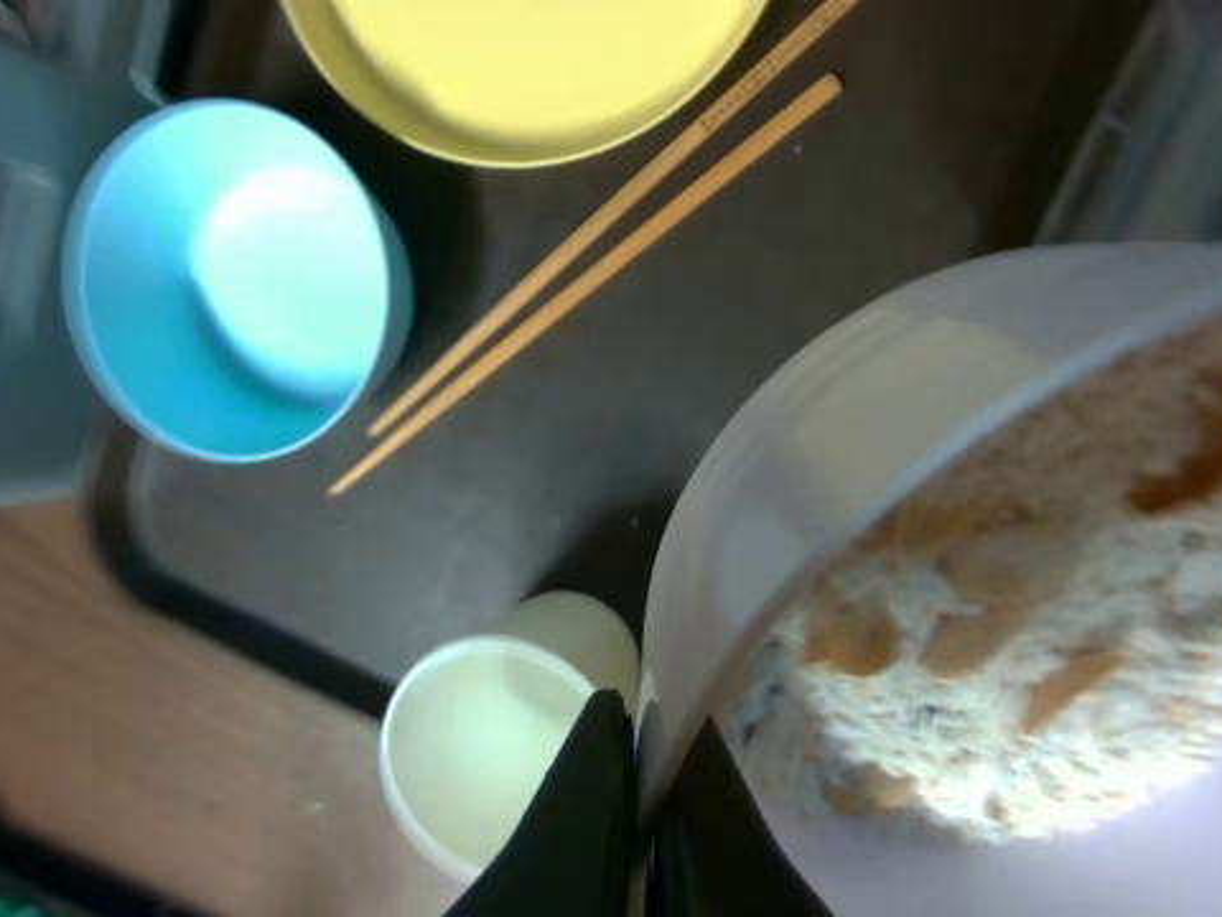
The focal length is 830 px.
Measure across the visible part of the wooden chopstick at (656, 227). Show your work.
Physical span: about 24.3 cm
Endpoints: (330, 493), (837, 80)
Apparent span = sqrt((837 - 330)^2 + (493 - 80)^2) = 654 px
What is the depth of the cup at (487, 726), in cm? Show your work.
Physical span: about 9.9 cm
Endpoints: (397, 822), (602, 606)
Apparent span = sqrt((602 - 397)^2 + (822 - 606)^2) = 298 px
Distance from the camera = focal length * physical span / apparent span = 830 * 9.9 / 298 = 27.6 cm
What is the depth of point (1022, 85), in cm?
27.2
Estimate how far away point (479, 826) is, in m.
0.28
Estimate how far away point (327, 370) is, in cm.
31.9
